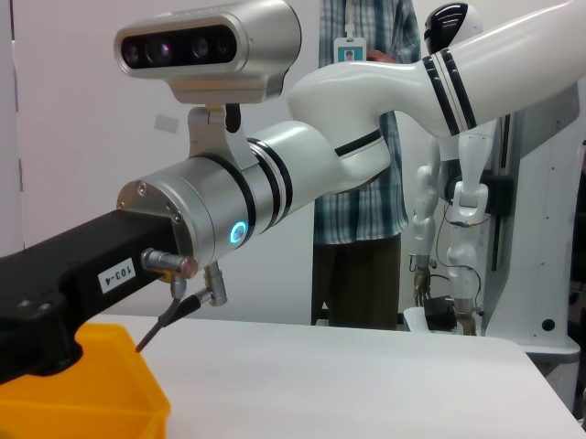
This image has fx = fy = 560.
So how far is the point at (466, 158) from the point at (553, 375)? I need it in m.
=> 0.79
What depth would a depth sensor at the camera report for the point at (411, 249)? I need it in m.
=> 2.68
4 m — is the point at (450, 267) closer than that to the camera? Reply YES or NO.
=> YES
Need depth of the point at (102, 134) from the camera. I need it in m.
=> 0.75
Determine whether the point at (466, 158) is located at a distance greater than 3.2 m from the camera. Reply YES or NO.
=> NO
